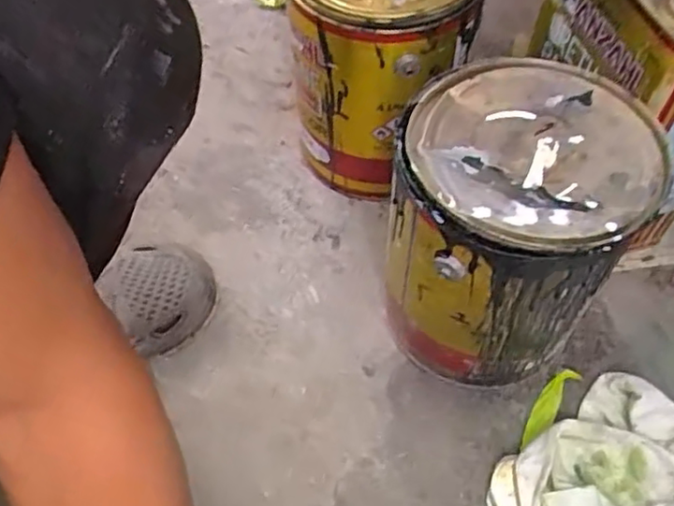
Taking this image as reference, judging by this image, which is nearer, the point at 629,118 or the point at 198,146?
the point at 629,118

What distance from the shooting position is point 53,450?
251 mm

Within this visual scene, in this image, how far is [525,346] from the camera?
453 mm

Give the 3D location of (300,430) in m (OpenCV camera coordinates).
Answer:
(-0.029, 0.140, 0.509)

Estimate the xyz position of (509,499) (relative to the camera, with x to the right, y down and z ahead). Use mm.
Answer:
(124, 178, 465)

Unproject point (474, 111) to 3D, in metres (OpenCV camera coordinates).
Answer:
(0.087, -0.089, 0.408)

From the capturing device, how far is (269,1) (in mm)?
777

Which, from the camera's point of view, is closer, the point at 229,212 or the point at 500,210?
the point at 500,210

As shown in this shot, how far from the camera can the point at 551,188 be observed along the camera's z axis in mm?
374

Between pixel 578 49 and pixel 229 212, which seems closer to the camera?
pixel 578 49

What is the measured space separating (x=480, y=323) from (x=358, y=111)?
20.4 centimetres

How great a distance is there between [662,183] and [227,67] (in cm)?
50.6

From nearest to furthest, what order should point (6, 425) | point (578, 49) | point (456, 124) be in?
point (6, 425) < point (456, 124) < point (578, 49)

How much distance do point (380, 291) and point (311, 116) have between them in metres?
0.167

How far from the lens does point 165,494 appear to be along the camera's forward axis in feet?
0.884

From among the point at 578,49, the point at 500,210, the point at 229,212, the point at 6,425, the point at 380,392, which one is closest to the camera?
the point at 6,425

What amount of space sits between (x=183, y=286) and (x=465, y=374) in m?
0.240

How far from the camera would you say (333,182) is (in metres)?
0.623

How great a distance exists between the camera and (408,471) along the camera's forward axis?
0.488 meters

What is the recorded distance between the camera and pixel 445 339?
476 millimetres

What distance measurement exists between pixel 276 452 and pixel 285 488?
0.094 feet

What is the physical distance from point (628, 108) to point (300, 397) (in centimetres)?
31.9

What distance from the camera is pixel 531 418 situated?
19.83 inches
